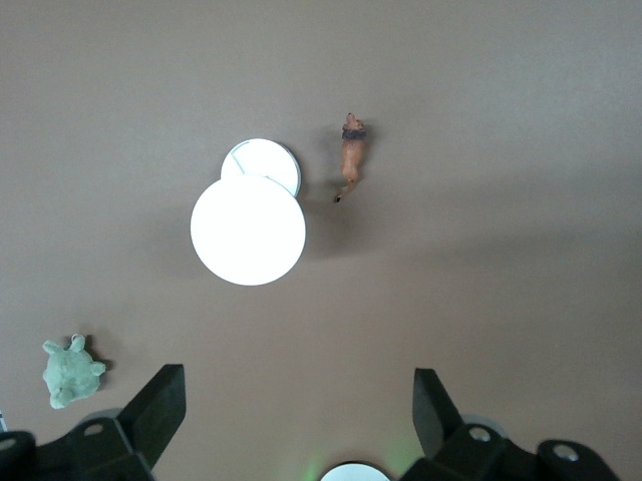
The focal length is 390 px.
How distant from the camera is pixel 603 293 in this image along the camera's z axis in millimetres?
622

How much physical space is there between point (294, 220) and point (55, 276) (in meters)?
0.524

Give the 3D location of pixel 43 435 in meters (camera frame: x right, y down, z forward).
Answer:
(-0.539, 0.367, 0.742)

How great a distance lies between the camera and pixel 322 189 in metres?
0.616

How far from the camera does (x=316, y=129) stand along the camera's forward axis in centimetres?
59.8

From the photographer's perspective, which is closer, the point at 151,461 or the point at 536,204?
the point at 151,461

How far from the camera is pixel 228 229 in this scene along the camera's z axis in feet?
1.311

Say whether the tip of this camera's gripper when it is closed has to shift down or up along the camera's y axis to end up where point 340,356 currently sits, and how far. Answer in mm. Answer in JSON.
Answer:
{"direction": "down", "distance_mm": 130}

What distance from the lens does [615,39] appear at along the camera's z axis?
549 mm

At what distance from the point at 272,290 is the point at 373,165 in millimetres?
263

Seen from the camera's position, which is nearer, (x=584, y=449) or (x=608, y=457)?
(x=584, y=449)

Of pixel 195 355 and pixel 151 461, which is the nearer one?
pixel 151 461

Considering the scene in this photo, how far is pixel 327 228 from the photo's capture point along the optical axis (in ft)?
2.061

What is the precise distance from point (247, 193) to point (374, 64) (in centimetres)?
32.0

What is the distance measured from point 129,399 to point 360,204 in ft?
1.819

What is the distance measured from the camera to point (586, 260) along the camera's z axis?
0.614 m

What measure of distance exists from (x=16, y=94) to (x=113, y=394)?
0.536 m

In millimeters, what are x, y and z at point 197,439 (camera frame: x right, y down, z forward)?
(-238, 366, 724)

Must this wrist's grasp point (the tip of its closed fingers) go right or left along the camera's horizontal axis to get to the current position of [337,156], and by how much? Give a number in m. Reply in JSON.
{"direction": "right", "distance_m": 0.031}

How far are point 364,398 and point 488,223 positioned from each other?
365 millimetres

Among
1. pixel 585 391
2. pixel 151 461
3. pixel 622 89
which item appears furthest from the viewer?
pixel 585 391

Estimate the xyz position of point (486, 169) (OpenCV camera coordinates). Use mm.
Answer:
(249, -115, 595)

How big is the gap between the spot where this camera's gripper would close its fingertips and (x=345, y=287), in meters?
0.484

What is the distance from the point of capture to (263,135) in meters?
0.604

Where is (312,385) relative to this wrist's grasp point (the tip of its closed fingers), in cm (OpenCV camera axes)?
(-1.0, 18.6, 52.2)

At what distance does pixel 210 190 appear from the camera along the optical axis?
0.391 metres

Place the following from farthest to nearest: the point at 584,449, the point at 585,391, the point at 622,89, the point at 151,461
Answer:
the point at 585,391
the point at 622,89
the point at 151,461
the point at 584,449
